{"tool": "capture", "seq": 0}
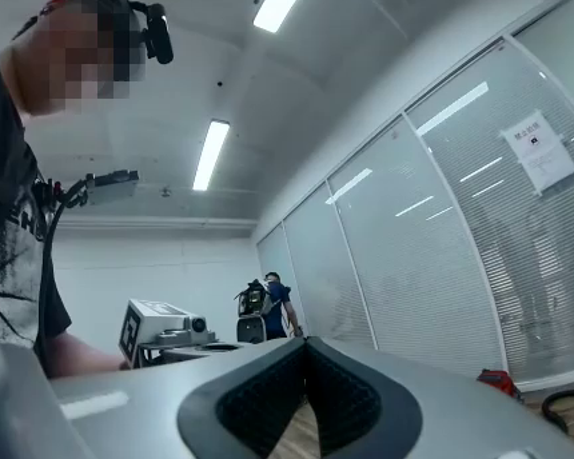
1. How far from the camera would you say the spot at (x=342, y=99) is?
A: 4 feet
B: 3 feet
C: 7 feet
C
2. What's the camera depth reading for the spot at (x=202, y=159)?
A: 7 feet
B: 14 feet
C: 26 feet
A
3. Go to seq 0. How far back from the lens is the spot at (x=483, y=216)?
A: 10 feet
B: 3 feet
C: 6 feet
B
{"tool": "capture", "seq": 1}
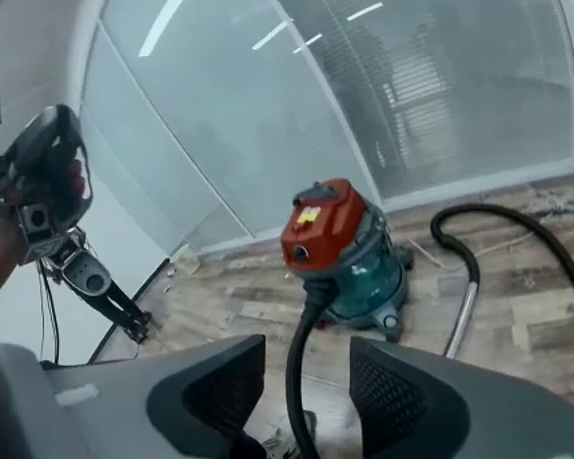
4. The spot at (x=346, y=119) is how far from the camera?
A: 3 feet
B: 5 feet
A
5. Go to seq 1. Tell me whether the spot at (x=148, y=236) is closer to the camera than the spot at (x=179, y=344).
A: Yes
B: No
B
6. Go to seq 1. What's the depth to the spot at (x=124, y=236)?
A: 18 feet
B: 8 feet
B
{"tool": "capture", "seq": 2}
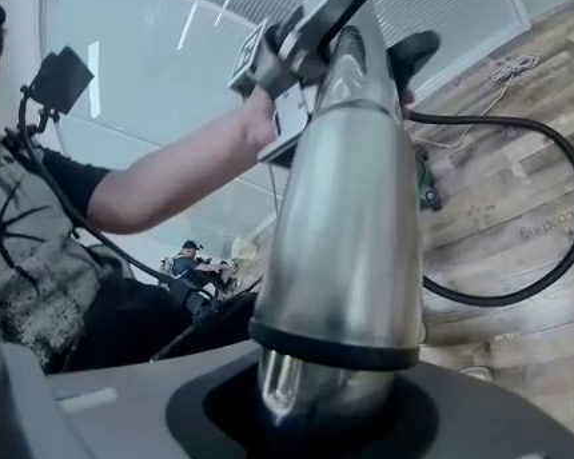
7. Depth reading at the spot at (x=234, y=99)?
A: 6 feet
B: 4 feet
B
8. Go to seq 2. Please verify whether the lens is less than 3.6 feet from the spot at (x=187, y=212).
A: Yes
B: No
B
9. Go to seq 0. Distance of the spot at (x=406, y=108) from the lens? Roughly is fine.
5 feet.
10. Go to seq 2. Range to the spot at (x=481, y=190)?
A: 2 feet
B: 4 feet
A
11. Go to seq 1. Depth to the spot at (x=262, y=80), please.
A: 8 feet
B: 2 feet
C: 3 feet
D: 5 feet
C
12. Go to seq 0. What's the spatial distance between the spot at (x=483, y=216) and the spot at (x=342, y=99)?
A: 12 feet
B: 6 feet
B
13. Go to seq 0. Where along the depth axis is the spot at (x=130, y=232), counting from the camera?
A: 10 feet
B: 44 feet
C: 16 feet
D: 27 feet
A
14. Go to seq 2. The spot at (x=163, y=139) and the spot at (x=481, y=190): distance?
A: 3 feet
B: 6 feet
B
